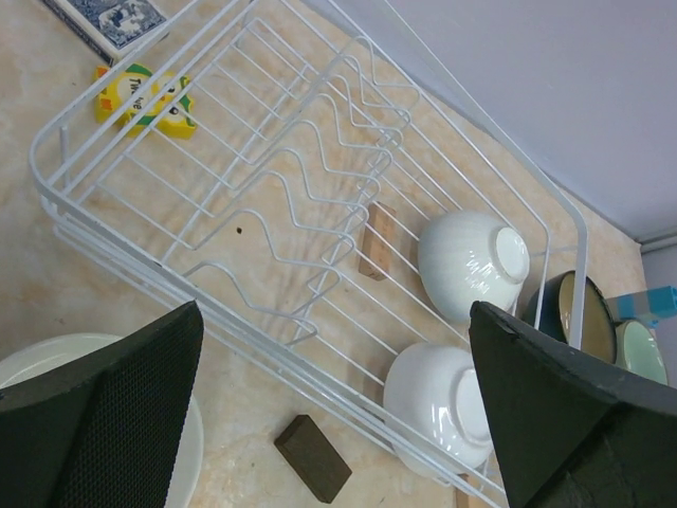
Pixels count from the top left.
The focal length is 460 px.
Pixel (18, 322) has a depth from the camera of 266 mm.
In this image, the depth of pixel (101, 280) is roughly 299 mm.
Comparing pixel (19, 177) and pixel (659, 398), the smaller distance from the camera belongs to pixel (659, 398).
